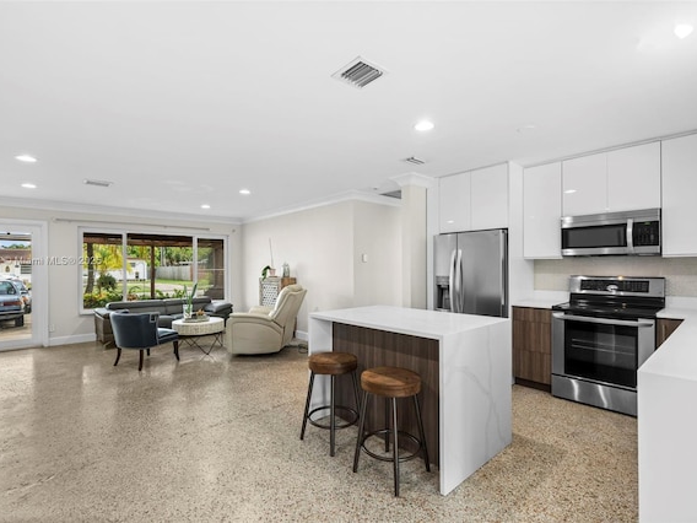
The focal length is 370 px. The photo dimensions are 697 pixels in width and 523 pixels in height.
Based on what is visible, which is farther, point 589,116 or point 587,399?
point 587,399

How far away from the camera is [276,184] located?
204 inches

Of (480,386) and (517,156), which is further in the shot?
(517,156)

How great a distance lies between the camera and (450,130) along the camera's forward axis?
3.25m

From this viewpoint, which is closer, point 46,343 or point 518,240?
point 518,240

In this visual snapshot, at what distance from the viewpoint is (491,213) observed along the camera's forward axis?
14.3ft

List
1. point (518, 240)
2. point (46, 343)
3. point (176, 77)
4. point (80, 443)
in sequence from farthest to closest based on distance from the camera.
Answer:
point (46, 343)
point (518, 240)
point (80, 443)
point (176, 77)

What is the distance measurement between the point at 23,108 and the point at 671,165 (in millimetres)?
5314

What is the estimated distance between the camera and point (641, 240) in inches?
139

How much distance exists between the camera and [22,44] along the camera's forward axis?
75.1 inches

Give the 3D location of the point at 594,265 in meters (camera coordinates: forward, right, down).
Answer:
(4.14, 2.68, 0.05)

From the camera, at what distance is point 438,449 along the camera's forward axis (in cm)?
251

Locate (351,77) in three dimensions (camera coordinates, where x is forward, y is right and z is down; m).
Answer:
(2.32, 0.02, -1.15)

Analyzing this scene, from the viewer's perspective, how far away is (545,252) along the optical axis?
4.18m

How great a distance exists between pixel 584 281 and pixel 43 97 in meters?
5.11

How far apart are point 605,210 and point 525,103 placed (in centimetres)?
176

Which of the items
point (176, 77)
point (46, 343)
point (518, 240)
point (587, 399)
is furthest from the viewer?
point (46, 343)

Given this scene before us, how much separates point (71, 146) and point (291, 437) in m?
3.35

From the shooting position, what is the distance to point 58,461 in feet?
8.31

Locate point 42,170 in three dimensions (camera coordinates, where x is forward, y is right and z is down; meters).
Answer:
(4.24, -3.58, -1.07)

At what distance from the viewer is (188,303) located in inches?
238

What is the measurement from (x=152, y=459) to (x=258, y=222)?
5.93 metres

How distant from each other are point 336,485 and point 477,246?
3.03 meters
